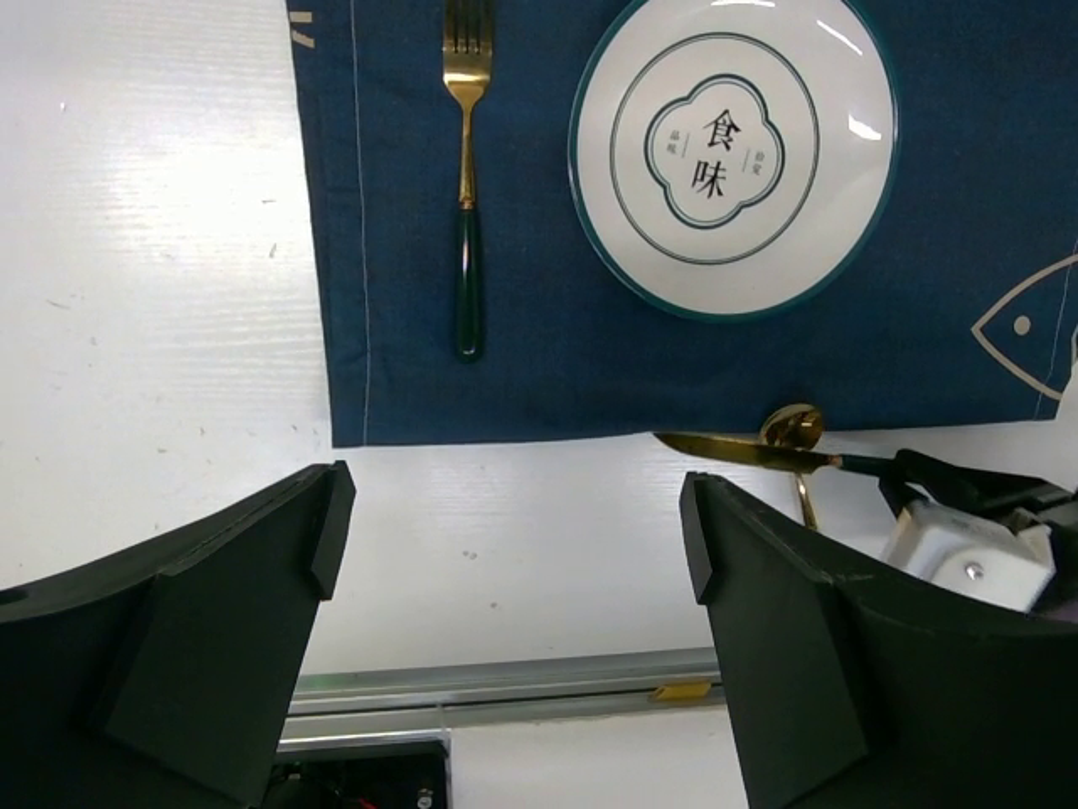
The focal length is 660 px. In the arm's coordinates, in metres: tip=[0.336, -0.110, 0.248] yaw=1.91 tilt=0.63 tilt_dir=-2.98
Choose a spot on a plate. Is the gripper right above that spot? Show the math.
Plate: pixel (735, 122)
Spot straight below the gripper: (478, 334)
Error right in the picture ≈ 0.139 m
Error up in the picture ≈ 0.113 m
Picture right, in the arm's axes = (cos(yaw), sin(yaw)) = (cos(1.91), sin(1.91)) = (-0.333, 0.943)
Picture up, in the arm's axes = (-sin(yaw), cos(yaw)) = (-0.943, -0.333)
Move = error right × picture right + error up × picture up = 0.139 × (-0.333, 0.943) + 0.113 × (-0.943, -0.333) = (-0.153, 0.093) m
New position = tip + move = (0.336, -0.110) + (-0.153, 0.093) = (0.183, -0.017) m
Length of the move = √((-0.153)² + 0.093²) = 0.179 m
Lined up (within 0.02 m)? 0.179 ≥ 0.02, so no
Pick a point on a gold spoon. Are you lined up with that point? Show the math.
Gold spoon: pixel (795, 428)
Spot straight below the gripper: (478, 334)
Error right in the picture ≈ 0.192 m
Error up in the picture ≈ -0.059 m
Picture right, in the arm's axes = (cos(yaw), sin(yaw)) = (cos(1.91), sin(1.91)) = (-0.333, 0.943)
Picture up, in the arm's axes = (-sin(yaw), cos(yaw)) = (-0.943, -0.333)
Move = error right × picture right + error up × picture up = 0.192 × (-0.333, 0.943) + (-0.059) × (-0.943, -0.333) = (-0.008, 0.201) m
New position = tip + move = (0.336, -0.110) + (-0.008, 0.201) = (0.328, 0.091) m
Length of the move = √((-0.008)² + 0.201²) = 0.201 m
Lined up (within 0.02 m)? 0.201 ≥ 0.02, so no
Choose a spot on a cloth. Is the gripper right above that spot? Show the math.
Cloth: pixel (945, 327)
Spot straight below the gripper: (478, 334)
Error right in the picture ≈ 0.286 m
Error up in the picture ≈ 0.001 m
Picture right, in the arm's axes = (cos(yaw), sin(yaw)) = (cos(1.91), sin(1.91)) = (-0.333, 0.943)
Picture up, in the arm's axes = (-sin(yaw), cos(yaw)) = (-0.943, -0.333)
Move = error right × picture right + error up × picture up = 0.286 × (-0.333, 0.943) + 0.001 × (-0.943, -0.333) = (-0.096, 0.269) m
New position = tip + move = (0.336, -0.110) + (-0.096, 0.269) = (0.240, 0.159) m
Length of the move = √((-0.096)² + 0.269²) = 0.286 m
Lined up (within 0.02 m)? 0.286 ≥ 0.02, so no
